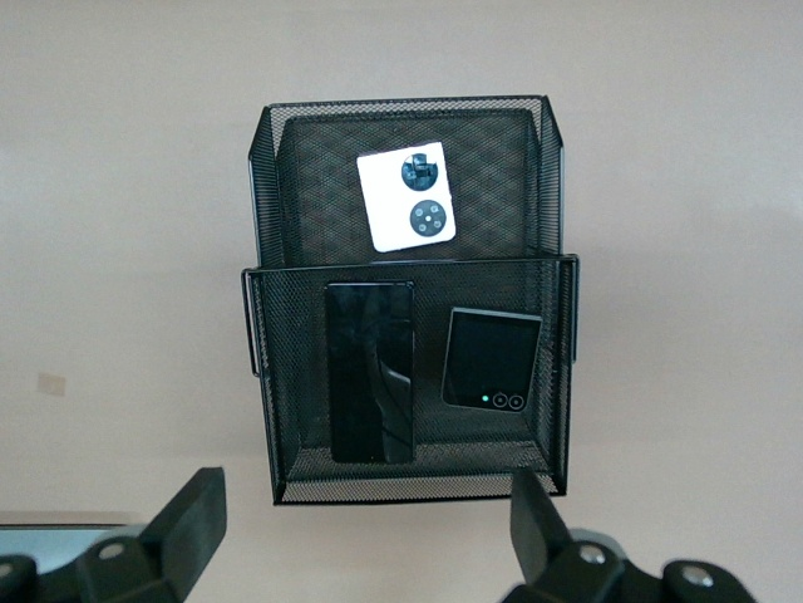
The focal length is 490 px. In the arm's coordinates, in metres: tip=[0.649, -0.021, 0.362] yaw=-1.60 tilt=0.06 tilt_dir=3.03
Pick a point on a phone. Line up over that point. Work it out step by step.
Phone: at (369, 314)
Spot straight below the gripper: (389, 329)
Offset right in the picture ≈ -0.015 m
Offset up in the picture ≈ 0.013 m
Picture right, in the arm's axes = (cos(yaw), sin(yaw)) = (cos(-1.60), sin(-1.60)) = (-0.029, -1.000)
Picture up, in the arm's axes = (-sin(yaw), cos(yaw)) = (1.000, -0.029)
Move = offset right * picture right + offset up * picture up = -0.015 * (-0.029, -1.000) + 0.013 * (1.000, -0.029) = (0.013, 0.015) m
New position = tip + move = (0.649, -0.021) + (0.013, 0.015) = (0.662, -0.006) m
Distance to move = sqrt(0.013^2 + 0.015^2) = 0.01985 m
Lined up already (within 0.02 m)? 0.01985 < 0.02, so yes
